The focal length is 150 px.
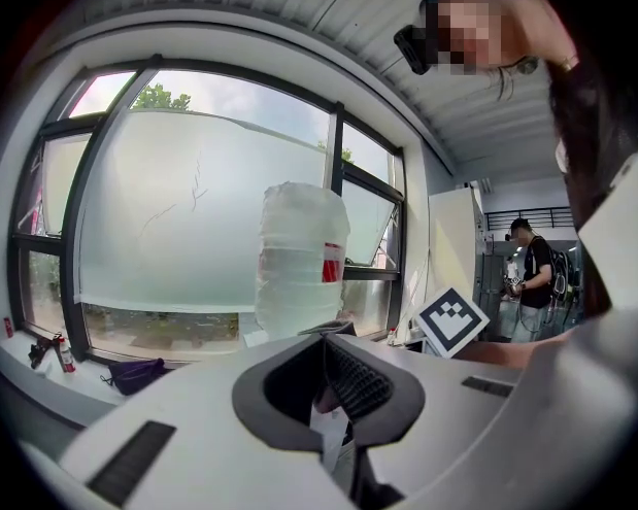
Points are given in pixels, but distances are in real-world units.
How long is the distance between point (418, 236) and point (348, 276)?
86.2 cm

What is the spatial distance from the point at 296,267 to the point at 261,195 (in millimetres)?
743

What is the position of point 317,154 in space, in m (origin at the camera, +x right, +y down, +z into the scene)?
(-0.011, -0.793, 1.099)

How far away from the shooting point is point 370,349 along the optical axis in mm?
82

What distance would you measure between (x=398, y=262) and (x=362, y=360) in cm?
167.3

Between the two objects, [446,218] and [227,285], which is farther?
[446,218]

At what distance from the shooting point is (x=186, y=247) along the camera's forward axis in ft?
2.334

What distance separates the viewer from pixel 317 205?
1.262ft

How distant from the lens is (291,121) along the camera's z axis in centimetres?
98.1

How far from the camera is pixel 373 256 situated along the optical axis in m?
1.443

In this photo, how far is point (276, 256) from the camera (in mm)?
369

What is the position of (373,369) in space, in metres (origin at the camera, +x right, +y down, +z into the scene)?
(0.026, 0.054, 0.061)

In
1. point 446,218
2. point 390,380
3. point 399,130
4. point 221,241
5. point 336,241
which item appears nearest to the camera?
point 390,380

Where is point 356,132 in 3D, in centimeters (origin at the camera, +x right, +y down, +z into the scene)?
(38.0, -128.0, 135.5)

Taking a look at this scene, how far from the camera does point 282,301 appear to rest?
35.7cm

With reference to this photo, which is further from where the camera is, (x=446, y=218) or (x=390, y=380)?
(x=446, y=218)

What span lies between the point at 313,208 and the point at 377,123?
1.691 m

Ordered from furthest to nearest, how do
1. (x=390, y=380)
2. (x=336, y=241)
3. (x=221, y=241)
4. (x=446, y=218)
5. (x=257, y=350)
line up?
(x=446, y=218) > (x=221, y=241) > (x=336, y=241) > (x=257, y=350) > (x=390, y=380)

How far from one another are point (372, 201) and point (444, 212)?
27.24 inches

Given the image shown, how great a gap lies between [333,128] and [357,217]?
32.11 inches

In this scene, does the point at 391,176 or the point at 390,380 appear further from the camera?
the point at 391,176

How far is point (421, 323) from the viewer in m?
0.146

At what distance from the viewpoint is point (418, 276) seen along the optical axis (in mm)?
1359
